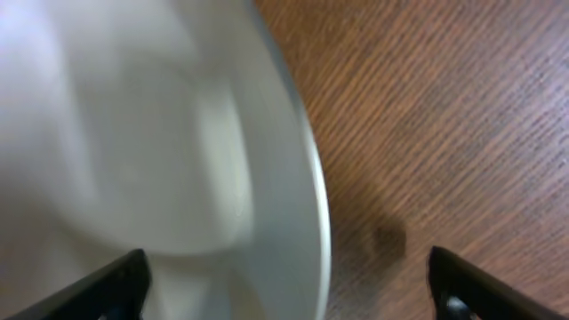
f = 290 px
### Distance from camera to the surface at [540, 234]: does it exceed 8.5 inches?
no

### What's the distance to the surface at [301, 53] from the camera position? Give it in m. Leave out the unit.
0.105

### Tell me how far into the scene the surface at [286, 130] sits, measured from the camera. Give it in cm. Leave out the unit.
11.2

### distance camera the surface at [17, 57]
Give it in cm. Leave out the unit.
13.6

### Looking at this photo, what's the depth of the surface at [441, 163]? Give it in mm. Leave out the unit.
101

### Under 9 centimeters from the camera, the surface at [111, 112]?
no

